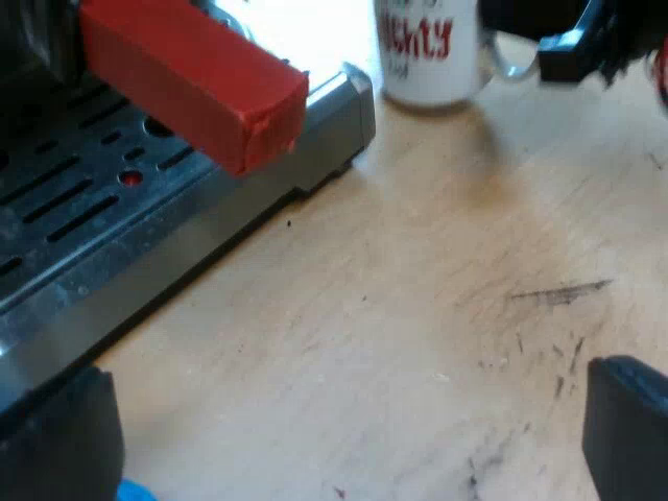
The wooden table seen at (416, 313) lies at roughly 335 millimeters from the camera.
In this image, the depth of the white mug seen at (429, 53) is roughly 399 millimeters.
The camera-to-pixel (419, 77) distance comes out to 417 millimeters.
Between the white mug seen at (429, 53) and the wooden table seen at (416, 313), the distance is 172 millimeters.
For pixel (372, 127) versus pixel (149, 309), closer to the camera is pixel (149, 309).
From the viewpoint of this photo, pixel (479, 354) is 324 millimeters away.
